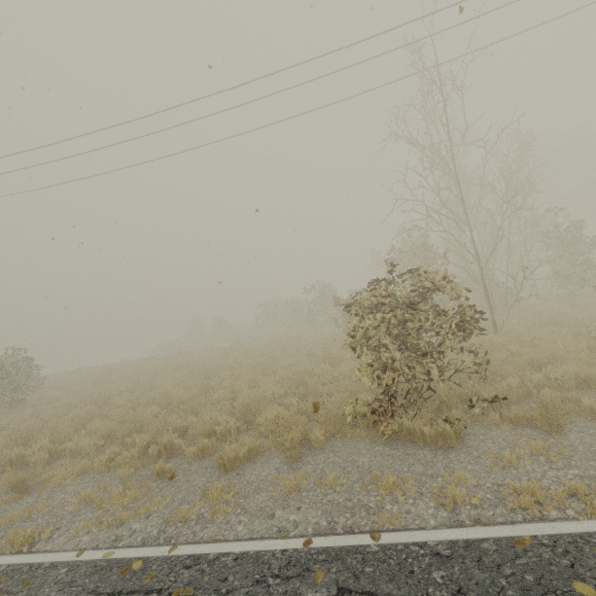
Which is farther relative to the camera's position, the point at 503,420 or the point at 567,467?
the point at 503,420

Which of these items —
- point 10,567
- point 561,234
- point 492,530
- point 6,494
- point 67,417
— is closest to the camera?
point 492,530

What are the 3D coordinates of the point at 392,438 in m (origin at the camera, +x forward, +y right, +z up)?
(5.80, 1.74, -2.59)

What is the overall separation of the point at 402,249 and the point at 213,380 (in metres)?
10.5

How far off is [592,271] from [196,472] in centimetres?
1711

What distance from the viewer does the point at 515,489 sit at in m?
3.97

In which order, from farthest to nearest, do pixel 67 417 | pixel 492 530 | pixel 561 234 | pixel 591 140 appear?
pixel 591 140 > pixel 561 234 > pixel 67 417 > pixel 492 530

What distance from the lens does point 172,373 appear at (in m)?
15.7

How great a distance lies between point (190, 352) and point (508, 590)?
21.9m

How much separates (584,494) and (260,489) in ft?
14.2

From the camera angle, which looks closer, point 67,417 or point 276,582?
point 276,582

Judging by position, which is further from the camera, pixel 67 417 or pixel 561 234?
pixel 561 234

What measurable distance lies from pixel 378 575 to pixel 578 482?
266 centimetres

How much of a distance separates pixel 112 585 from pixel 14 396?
17.1m

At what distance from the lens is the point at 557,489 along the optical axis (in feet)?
12.9

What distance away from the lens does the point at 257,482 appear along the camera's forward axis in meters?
5.34

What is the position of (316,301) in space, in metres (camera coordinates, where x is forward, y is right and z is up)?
(24.75, 1.45, -0.33)

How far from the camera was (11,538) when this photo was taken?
500 centimetres

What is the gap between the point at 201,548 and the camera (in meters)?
3.89

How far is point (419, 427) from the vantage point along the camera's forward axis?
555cm
